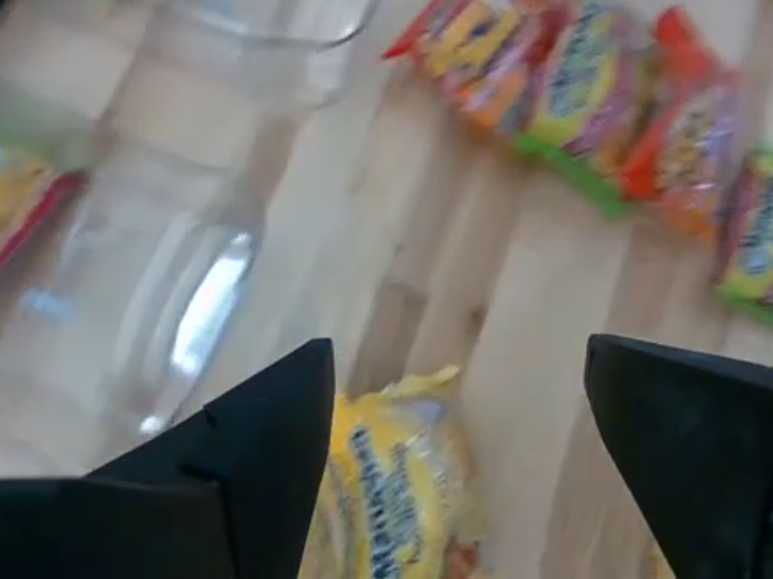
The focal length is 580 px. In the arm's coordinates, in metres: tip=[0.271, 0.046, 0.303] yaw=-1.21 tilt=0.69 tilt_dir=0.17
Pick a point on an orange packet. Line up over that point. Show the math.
Orange packet: at (478, 39)
Where the gripper would land: (362, 430)
Offset right in the image ≈ 0.078 m
Offset up in the image ≈ 0.274 m
Image right, in the arm's axes = (cos(yaw), sin(yaw)) = (cos(-1.21), sin(-1.21)) = (0.353, -0.936)
Image up, in the arm's axes = (-sin(yaw), cos(yaw)) = (0.936, 0.353)
Move = offset right × image right + offset up × image up = 0.078 × (0.353, -0.936) + 0.274 × (0.936, 0.353) = (0.284, 0.024) m
New position = tip + move = (0.271, 0.046) + (0.284, 0.024) = (0.555, 0.070) m
Distance to move = √(0.284² + 0.024²) = 0.285 m
Lined up to begin with (within 0.02 m)? 0.285 ≥ 0.02, so no
